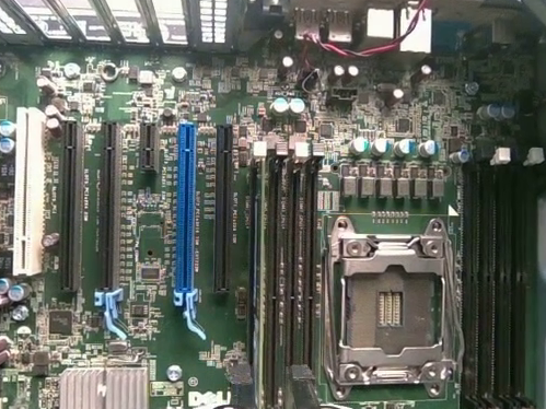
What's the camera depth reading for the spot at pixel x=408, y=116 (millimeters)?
258
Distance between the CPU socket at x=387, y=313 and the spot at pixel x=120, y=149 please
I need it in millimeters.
176
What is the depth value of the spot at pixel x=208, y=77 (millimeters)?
243
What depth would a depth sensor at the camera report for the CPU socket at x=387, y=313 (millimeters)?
249
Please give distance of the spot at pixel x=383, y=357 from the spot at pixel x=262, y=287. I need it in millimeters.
82
